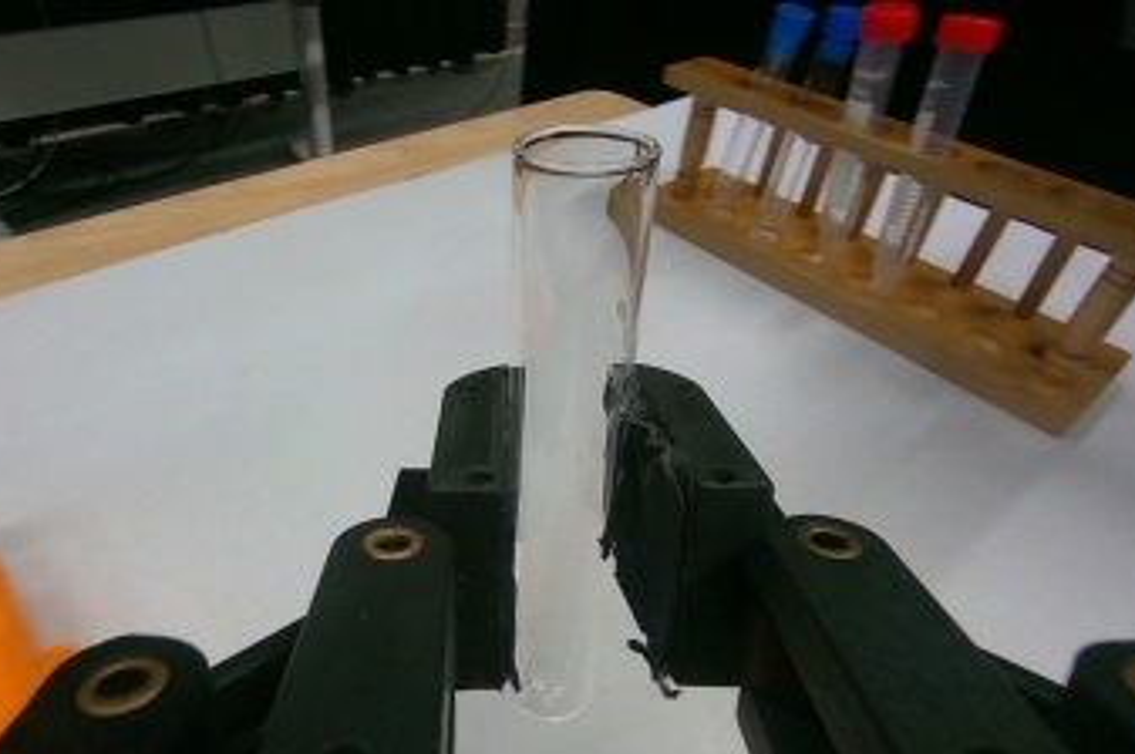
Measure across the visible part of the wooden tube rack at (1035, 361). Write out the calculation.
Actual size ~ 21.5 cm
Edge pixels: (677, 175), (1114, 324)
Apparent size = sqrt((1114 - 677)**2 + (324 - 175)**2) = 462 px
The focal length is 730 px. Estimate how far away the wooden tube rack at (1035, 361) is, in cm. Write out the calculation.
Depth = focal length * actual size / apparent size = 730 * 21.5 / 462 = 34.0 cm
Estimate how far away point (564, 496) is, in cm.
8.4
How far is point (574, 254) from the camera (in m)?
0.07
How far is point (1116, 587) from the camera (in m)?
0.25
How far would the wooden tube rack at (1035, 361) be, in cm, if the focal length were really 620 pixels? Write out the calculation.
Depth = focal length * actual size / apparent size = 620 * 21.5 / 462 = 28.9 cm
